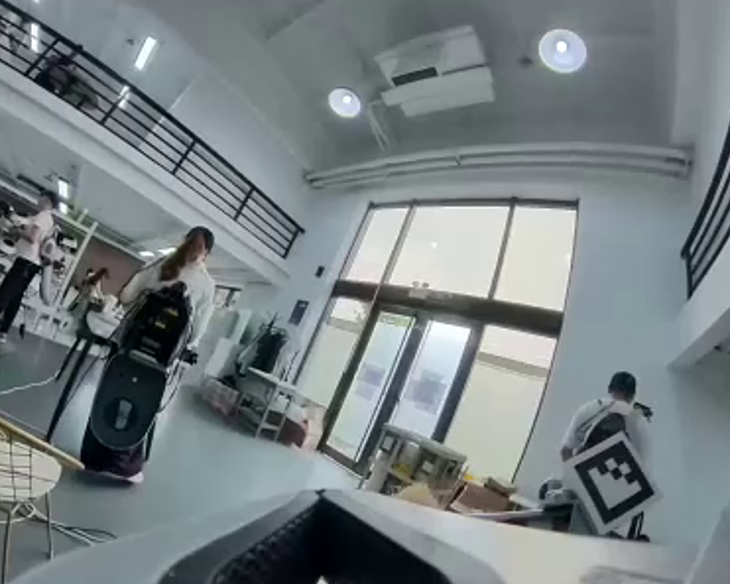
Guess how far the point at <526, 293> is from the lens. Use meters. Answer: 3.824
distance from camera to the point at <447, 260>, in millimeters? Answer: 4574
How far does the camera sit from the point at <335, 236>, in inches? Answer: 215.0
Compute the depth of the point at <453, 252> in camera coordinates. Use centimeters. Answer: 459.1
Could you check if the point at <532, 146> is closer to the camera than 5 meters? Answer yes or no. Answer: Yes
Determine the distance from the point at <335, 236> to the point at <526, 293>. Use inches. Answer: 128.3
